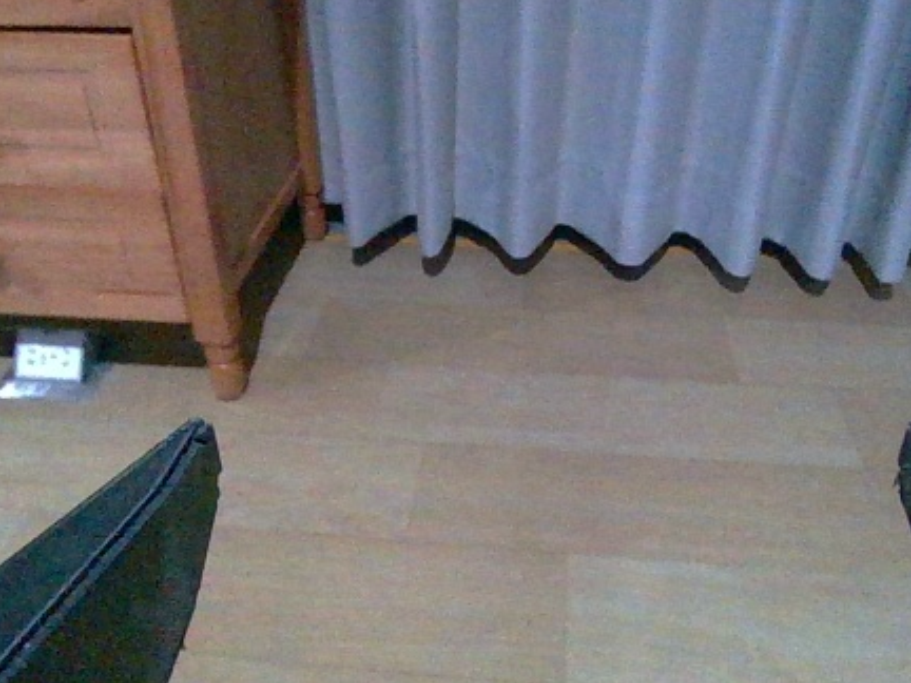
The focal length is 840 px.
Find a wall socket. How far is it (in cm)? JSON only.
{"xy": [51, 355], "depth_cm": 96.0}
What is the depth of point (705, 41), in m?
1.010
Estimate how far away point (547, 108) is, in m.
1.057
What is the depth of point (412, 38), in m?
1.048
